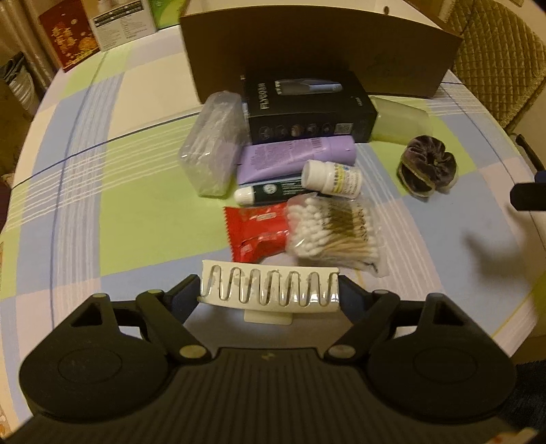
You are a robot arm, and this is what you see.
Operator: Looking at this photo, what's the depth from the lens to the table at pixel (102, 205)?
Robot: The camera is 21.2 cm from the table at pixel (102, 205).
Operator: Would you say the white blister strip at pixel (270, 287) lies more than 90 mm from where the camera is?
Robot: Yes.
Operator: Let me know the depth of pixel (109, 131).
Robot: Its depth is about 25.4 cm.
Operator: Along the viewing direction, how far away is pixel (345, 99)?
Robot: Maybe 22.2 cm.
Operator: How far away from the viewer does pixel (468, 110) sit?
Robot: The depth is 30.0 cm.
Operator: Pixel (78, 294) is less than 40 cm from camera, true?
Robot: Yes.
